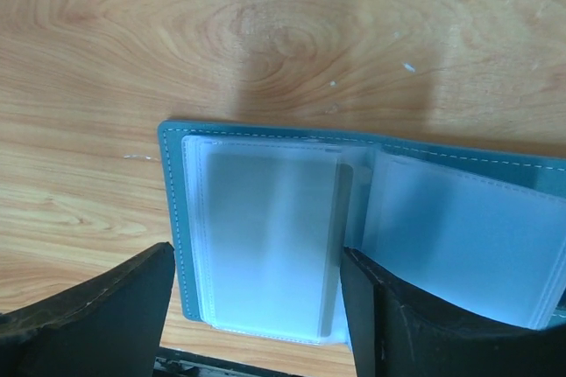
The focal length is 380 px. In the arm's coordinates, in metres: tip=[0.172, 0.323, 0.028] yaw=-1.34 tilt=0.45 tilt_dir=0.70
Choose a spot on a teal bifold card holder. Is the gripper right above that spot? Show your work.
Teal bifold card holder: pixel (486, 225)
Spot straight below the gripper: (258, 245)
Gap right in the image ~ 0.076 m
Gap up in the image ~ 0.028 m
Image right, in the arm's axes = (cos(yaw), sin(yaw)) = (cos(-1.34), sin(-1.34)) = (0.229, -0.973)
Image up, in the arm's axes = (-sin(yaw), cos(yaw)) = (0.973, 0.229)
Move = gap right * image right + gap up * image up = 0.076 * (0.229, -0.973) + 0.028 * (0.973, 0.229) = (0.045, -0.068) m
New position = tip + move = (0.172, 0.323) + (0.045, -0.068) = (0.217, 0.255) m
Distance to move = sqrt(0.045**2 + (-0.068)**2) = 0.082 m
Lined up (within 0.02 m)? 0.082 >= 0.02, so no
